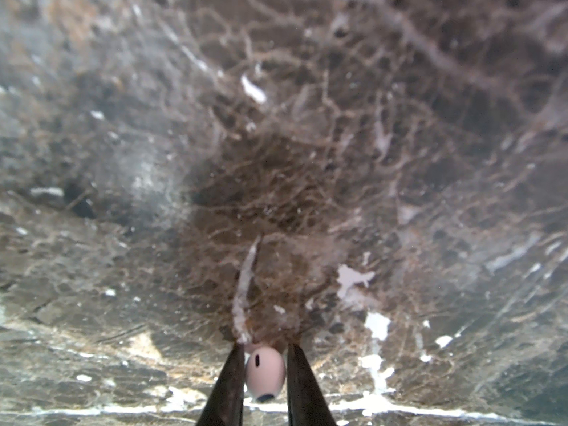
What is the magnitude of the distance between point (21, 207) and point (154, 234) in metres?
0.04

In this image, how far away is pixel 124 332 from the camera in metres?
0.08

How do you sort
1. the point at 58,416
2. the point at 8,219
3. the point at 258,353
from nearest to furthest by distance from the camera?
the point at 8,219, the point at 258,353, the point at 58,416

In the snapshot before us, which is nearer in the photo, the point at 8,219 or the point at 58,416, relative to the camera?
the point at 8,219

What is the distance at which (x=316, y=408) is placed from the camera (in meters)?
0.07

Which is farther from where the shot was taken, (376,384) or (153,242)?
(376,384)

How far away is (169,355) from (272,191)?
0.251 ft

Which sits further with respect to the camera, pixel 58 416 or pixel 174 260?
pixel 58 416

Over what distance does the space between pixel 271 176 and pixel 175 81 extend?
2.9cm

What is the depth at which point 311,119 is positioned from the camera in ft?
0.18

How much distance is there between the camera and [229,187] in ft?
0.20

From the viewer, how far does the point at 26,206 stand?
59 millimetres

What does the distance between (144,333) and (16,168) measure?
6.1 centimetres

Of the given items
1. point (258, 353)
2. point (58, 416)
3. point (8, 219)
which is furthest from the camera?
point (58, 416)

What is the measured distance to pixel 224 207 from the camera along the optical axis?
0.06 meters

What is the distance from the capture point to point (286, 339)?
9.1cm

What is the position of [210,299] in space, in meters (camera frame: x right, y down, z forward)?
(-0.025, 0.027, 0.079)

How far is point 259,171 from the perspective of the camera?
0.06 metres

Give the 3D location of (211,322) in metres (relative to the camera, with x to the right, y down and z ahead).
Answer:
(-0.026, 0.036, 0.084)

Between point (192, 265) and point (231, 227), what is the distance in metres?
0.02

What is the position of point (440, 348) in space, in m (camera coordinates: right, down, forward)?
(0.060, 0.049, 0.099)

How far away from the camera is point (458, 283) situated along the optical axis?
0.08m

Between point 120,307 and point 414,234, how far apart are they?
96mm
